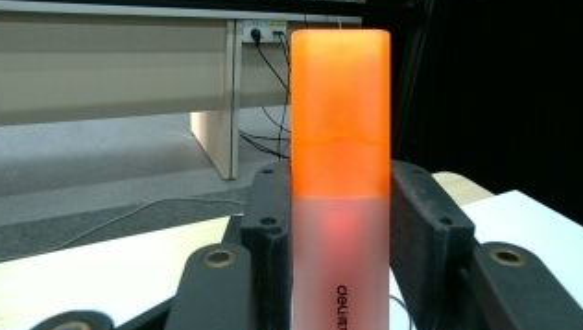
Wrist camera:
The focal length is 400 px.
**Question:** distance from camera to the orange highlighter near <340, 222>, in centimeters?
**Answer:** 8.3 cm.

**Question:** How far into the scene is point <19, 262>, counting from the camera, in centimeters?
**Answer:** 33.9 cm.

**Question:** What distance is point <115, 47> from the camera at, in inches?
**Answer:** 54.0 in.

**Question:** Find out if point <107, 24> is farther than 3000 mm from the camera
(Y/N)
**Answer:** N.

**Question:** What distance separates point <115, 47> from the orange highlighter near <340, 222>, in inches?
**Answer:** 58.3 in.

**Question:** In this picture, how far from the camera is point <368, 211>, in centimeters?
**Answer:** 8.4 cm.

